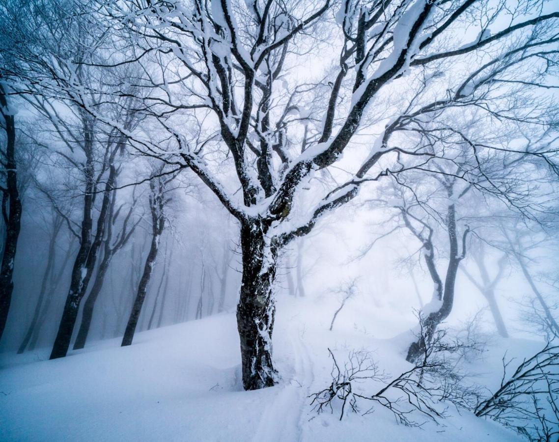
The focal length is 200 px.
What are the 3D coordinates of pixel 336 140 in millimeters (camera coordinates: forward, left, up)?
(3547, -991, 1404)

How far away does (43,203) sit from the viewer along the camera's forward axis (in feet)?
35.7

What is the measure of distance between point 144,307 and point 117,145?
31.3 m

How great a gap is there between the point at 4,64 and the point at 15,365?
29.5 ft

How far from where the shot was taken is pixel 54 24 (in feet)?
15.4

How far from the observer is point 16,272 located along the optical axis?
92.9 ft

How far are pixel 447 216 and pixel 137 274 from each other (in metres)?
24.7

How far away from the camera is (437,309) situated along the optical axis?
25.4 ft

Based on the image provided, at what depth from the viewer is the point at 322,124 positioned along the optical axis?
4.14 m

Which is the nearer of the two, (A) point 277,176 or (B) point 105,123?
(B) point 105,123

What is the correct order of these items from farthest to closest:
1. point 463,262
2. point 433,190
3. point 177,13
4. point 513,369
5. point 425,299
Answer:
1. point 425,299
2. point 463,262
3. point 513,369
4. point 433,190
5. point 177,13

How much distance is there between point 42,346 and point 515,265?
130ft

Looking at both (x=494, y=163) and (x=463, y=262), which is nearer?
(x=494, y=163)

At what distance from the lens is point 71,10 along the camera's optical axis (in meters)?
3.80

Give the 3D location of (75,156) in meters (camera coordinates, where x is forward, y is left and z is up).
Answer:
(7.60, 7.64, 2.40)

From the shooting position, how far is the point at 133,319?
8.02 m

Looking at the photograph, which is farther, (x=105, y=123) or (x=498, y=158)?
(x=498, y=158)

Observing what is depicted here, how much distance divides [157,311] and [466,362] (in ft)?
156

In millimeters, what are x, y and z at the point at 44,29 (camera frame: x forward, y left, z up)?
(4711, 5444, 4452)

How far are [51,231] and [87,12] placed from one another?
97.6ft

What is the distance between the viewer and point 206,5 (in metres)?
3.78

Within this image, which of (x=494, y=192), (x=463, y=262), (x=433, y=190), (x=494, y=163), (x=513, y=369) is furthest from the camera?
(x=463, y=262)

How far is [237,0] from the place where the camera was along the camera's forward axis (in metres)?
4.52
